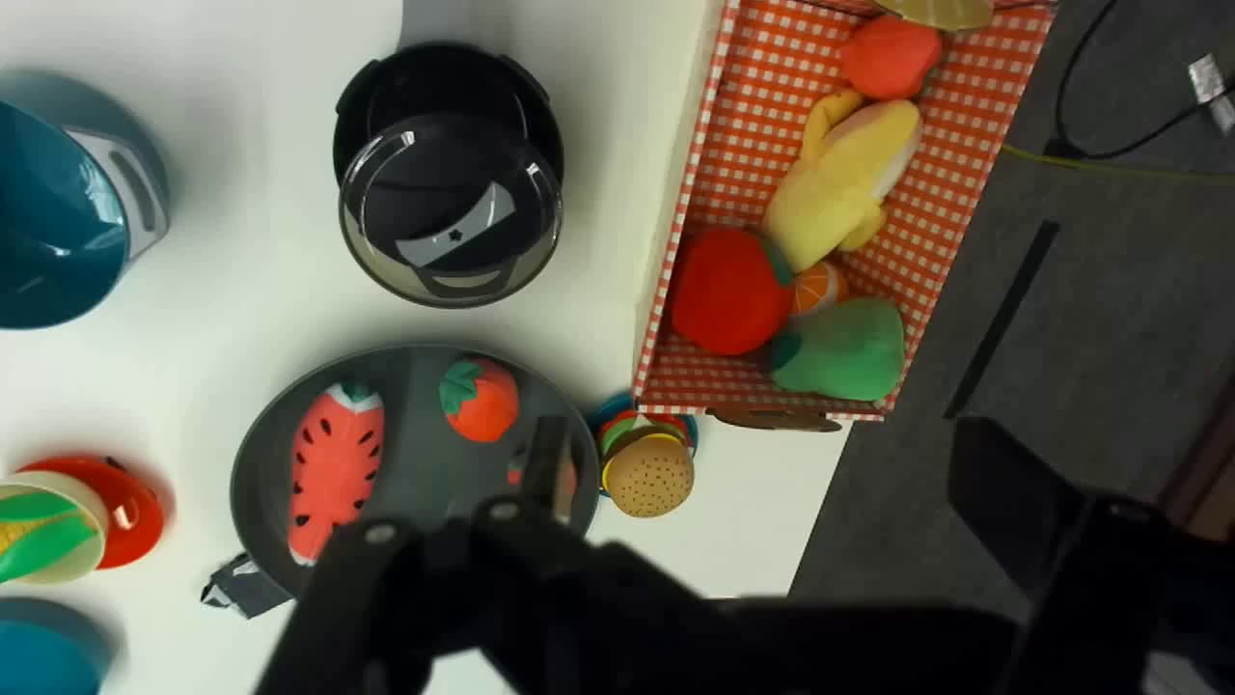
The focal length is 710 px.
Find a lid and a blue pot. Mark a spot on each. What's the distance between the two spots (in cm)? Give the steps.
Lid: pixel (452, 191), depth ~ 35.1 cm
Blue pot: pixel (74, 124), depth ~ 32.5 cm
Difference across the image ~ 16.9 cm
Depth difference = 35.1 - 32.5 = 2.6 cm
Straight-line distance = sqrt(difference across the image**2 + depth difference**2) = sqrt(16.9**2 + 2.6**2) = 17.1 cm
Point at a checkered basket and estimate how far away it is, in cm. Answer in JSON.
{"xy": [774, 66], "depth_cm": 43.9}
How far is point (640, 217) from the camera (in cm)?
47.5
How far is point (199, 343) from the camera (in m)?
0.452
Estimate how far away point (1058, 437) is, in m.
1.941
